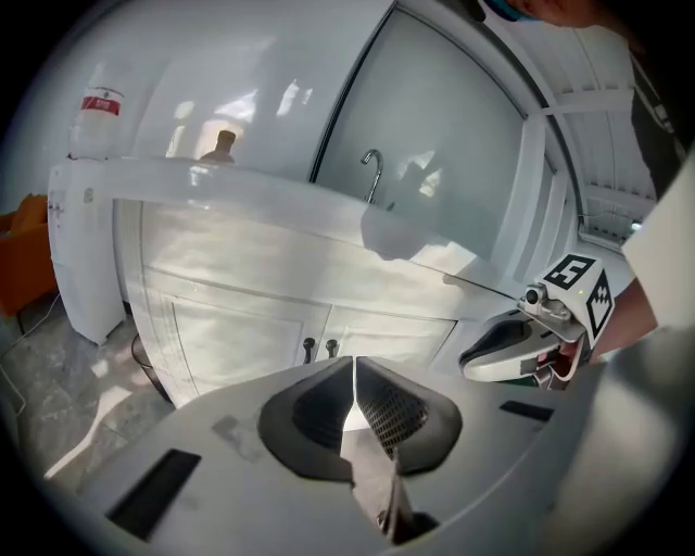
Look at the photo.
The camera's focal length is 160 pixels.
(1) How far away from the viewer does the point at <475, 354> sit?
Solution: About 0.133 metres.
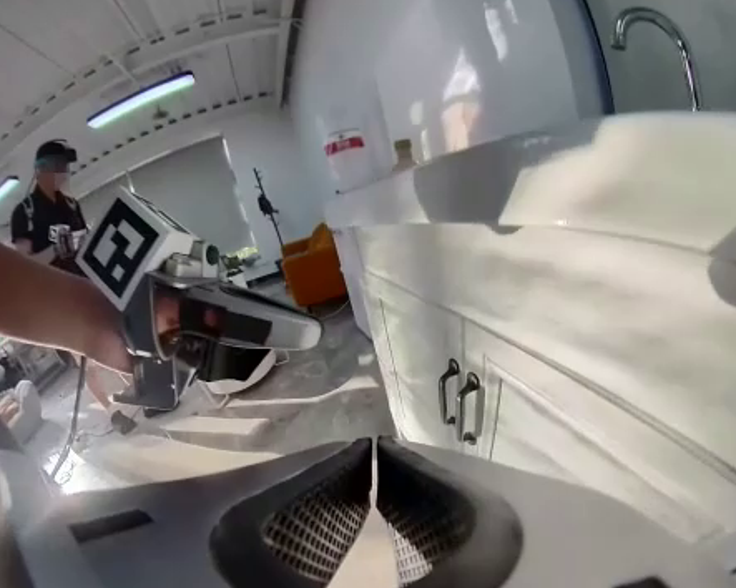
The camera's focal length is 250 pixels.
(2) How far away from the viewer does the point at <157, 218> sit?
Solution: About 0.140 metres.
